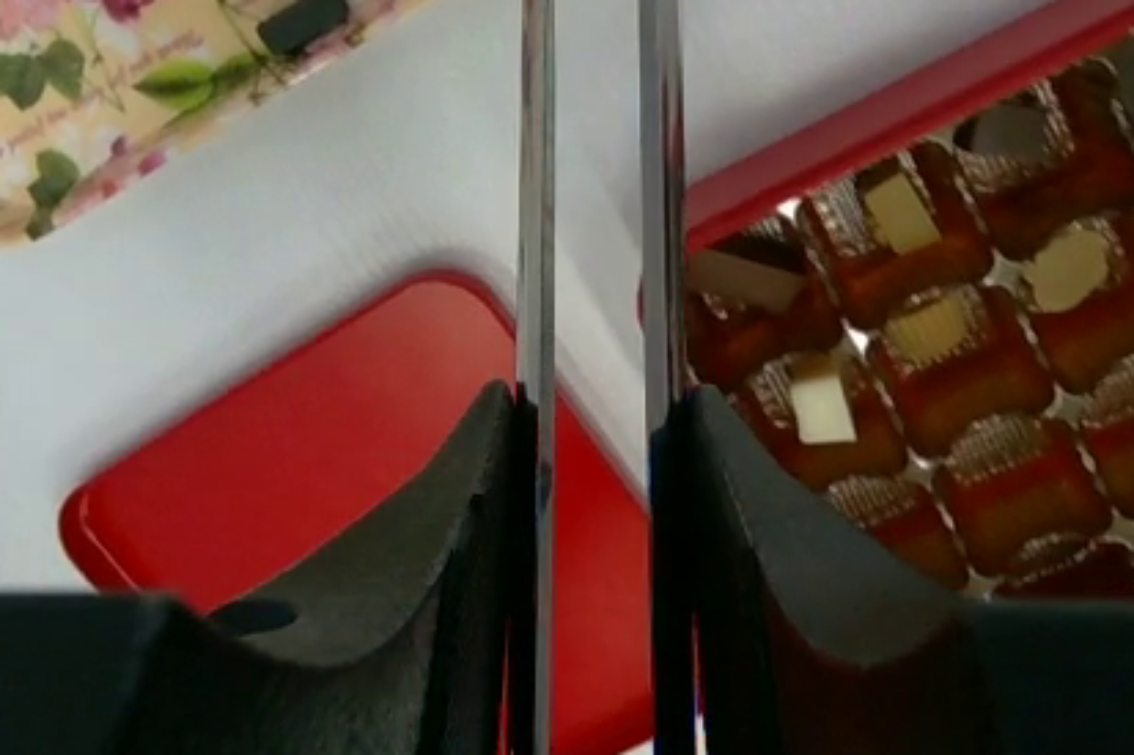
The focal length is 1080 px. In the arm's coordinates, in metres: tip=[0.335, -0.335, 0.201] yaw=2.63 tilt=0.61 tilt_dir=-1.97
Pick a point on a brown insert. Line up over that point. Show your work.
Brown insert: pixel (877, 275)
Where the gripper would land: (655, 173)
Gap right in the image ≈ 0.063 m
Gap up in the image ≈ -0.023 m
Image right, in the arm's axes = (cos(yaw), sin(yaw)) = (cos(2.63), sin(2.63)) = (-0.872, 0.490)
Image up, in the arm's axes = (-sin(yaw), cos(yaw)) = (-0.490, -0.872)
Move = gap right · image right + gap up · image up = 0.063 · (-0.872, 0.490) + (-0.023) · (-0.490, -0.872) = (-0.044, 0.051) m
Goal = tip + move = (0.335, -0.335) + (-0.044, 0.051) = (0.291, -0.284) m
Distance to move = √((-0.044)² + 0.051²) = 0.067 m
Lined up already (within 0.02 m)? 0.067 ≥ 0.02, so no
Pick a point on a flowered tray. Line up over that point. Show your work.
Flowered tray: pixel (39, 28)
Where the gripper would land: (655, 173)
Gap right in the image ≈ -0.188 m
Gap up in the image ≈ 0.043 m
Image right, in the arm's axes = (cos(yaw), sin(yaw)) = (cos(2.63), sin(2.63)) = (-0.872, 0.490)
Image up, in the arm's axes = (-sin(yaw), cos(yaw)) = (-0.490, -0.872)
Move = gap right · image right + gap up · image up = -0.188 · (-0.872, 0.490) + 0.043 · (-0.490, -0.872) = (0.143, -0.130) m
Goal = tip + move = (0.335, -0.335) + (0.143, -0.130) = (0.478, -0.465) m
Distance to move = √(0.143² + (-0.130)²) = 0.193 m
Lined up already (within 0.02 m)? 0.193 ≥ 0.02, so no
